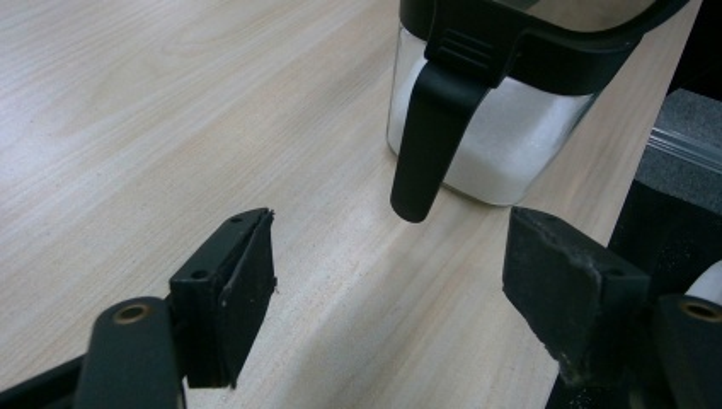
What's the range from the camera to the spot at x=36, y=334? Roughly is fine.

13 cm

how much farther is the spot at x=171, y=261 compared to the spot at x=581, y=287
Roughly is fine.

8 cm

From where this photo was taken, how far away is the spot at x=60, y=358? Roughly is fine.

13 cm

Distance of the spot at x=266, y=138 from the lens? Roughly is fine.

19 cm

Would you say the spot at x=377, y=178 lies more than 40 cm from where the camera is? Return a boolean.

false

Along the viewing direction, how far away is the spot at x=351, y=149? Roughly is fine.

19 cm

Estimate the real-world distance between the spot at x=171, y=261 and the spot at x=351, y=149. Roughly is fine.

10 cm

